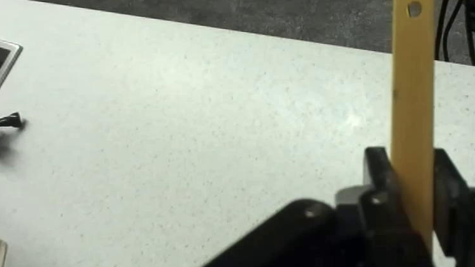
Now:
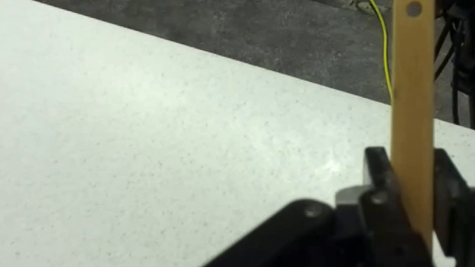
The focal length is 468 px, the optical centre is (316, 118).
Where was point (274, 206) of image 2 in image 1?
[302, 167]
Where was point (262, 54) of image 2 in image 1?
[283, 25]
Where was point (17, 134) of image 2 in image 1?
[64, 130]
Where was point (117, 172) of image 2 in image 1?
[157, 152]
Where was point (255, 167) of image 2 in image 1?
[281, 131]
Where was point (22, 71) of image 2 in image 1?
[59, 72]
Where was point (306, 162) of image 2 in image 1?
[328, 120]
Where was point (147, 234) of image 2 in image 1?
[192, 205]
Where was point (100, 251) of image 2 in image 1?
[153, 225]
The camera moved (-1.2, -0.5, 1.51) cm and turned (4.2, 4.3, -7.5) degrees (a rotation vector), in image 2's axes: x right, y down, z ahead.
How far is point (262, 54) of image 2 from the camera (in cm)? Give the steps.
In image 1: (283, 25)
Lens distortion: small
With the camera's turn undone = (283, 25) rotated by (-4.2, -4.3, 7.5) degrees = (258, 54)
Shift in x = 258 − 262 = -4 px, too small to triangulate
Depth ≈ 171.1 cm
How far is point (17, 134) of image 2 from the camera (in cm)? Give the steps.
In image 1: (64, 130)
Lens distortion: small
With the camera's turn undone = (64, 130) rotated by (-4.2, -4.3, 7.5) degrees = (15, 129)
Shift in y = 129 − 134 = -5 px, too small to triangulate
Depth ≈ 46.4 cm
